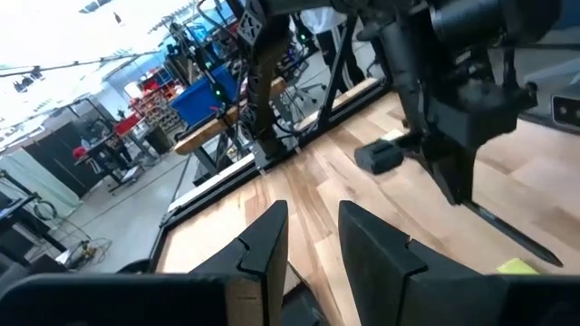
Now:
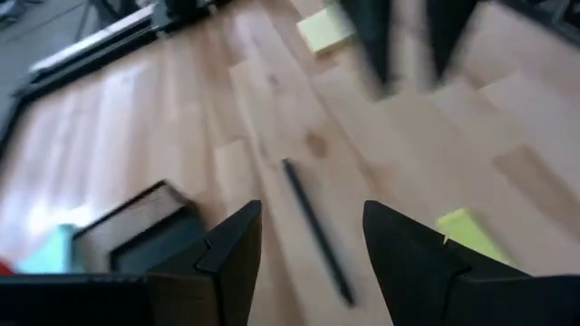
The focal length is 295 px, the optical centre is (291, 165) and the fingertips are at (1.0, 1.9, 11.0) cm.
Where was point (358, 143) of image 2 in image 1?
[423, 224]
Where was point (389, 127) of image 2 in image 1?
[444, 209]
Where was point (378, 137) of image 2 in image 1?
[438, 217]
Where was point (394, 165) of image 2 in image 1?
[454, 234]
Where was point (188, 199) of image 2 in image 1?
[302, 277]
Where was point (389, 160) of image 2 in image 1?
[450, 232]
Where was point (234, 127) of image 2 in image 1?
[326, 226]
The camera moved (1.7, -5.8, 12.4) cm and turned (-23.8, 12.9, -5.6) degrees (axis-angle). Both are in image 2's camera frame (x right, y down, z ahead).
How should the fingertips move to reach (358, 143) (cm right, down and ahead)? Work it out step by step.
In image 1: (423, 224)
Lens distortion: small
Without the rotation = (423, 224) rotated by (23.8, -12.9, 5.6) degrees = (349, 108)
Parallax in y = 108 - 143 = -35 px
Pixels from centre = 108 - 165 = -57 px
Depth = (focal length * move down - pixels from centre * move ahead) / parallax = (295 * (-5.8) - (-57) * 12.4) / (-35) = (-1711 - (-706.8)) / (-35) = -1004.2 / (-35) = 28.7 cm
Right of the camera = (x - centre x) * depth / focal length = (358 - 291) * 28.7 / 295 = 6.5 cm
Down from the camera = (y - centre y) * depth / focal length = (143 - 165) * 28.7 / 295 = -2.1 cm
Offset = (right, down, depth) - fingertips = (6.5, -2.1, 28.7) - (1.0, 1.9, 11.0) = (5.5, -4.0, 17.7) cm
Between the fingers? no
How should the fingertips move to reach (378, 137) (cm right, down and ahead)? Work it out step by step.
In image 1: (438, 217)
Lens distortion: small
Without the rotation = (438, 217) rotated by (23.8, -12.9, 5.6) degrees = (363, 103)
Parallax in y = 103 - 137 = -34 px
Pixels from centre = 103 - 165 = -62 px
Depth = (focal length * move down - pixels from centre * move ahead) / parallax = (295 * (-5.8) - (-62) * 12.4) / (-34) = (-1711 - (-768.8)) / (-34) = -942.2 / (-34) = 27.7 cm
Right of the camera = (x - centre x) * depth / focal length = (378 - 291) * 27.7 / 295 = 8.2 cm
Down from the camera = (y - centre y) * depth / focal length = (137 - 165) * 27.7 / 295 = -2.6 cm
Offset = (right, down, depth) - fingertips = (8.2, -2.6, 27.7) - (1.0, 1.9, 11.0) = (7.2, -4.5, 16.7) cm
Between the fingers? no
